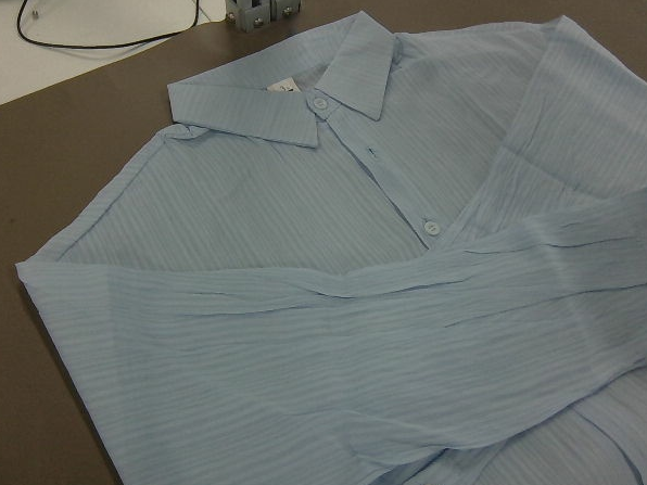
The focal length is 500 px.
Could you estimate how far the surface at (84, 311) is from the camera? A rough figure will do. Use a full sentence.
The surface at (84, 311) is at a depth of 0.33 metres.
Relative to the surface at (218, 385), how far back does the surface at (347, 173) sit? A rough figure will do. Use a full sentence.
The extra depth of the surface at (347, 173) over the surface at (218, 385) is 0.09 metres.
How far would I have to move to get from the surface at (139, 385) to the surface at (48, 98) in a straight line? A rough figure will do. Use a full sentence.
The actual distance between the surface at (139, 385) and the surface at (48, 98) is close to 0.27 metres.
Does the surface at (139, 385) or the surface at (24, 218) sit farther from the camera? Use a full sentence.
From the camera's viewpoint, the farther of the surface at (139, 385) and the surface at (24, 218) is the surface at (24, 218).
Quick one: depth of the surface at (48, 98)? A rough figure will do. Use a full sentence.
Along the camera's viewing axis, the surface at (48, 98) is 0.42 metres out.
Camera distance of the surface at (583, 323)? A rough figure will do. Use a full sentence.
The z-distance from the camera to the surface at (583, 323) is 0.35 metres.
